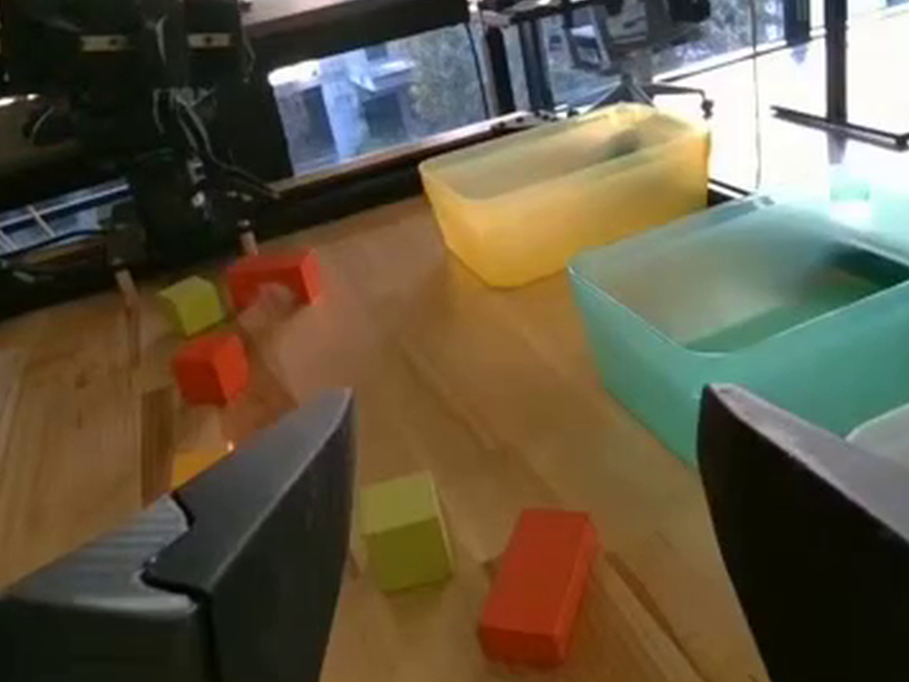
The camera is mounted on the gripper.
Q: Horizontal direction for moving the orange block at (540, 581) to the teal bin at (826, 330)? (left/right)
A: Right
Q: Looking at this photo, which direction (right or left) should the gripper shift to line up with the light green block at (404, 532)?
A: Left
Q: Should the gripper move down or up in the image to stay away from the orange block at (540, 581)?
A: Up
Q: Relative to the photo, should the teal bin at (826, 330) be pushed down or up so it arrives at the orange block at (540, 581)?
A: Down
